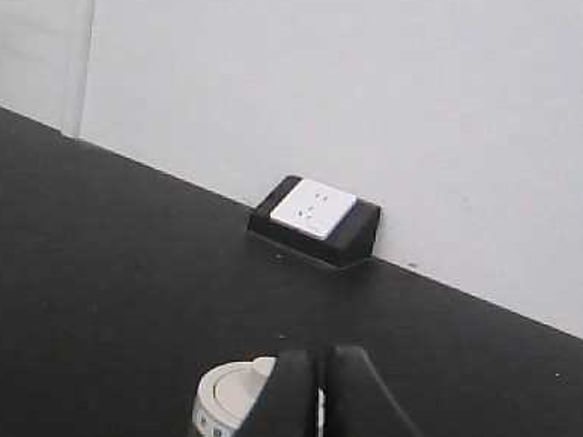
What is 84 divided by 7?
12
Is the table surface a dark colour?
Yes, the table surface is dark.
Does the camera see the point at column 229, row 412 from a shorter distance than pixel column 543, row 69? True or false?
True
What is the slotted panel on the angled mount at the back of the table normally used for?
Plugging in electrical devices
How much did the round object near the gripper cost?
Can't tell from the photo
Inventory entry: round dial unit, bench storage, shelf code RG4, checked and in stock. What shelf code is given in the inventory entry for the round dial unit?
RG4
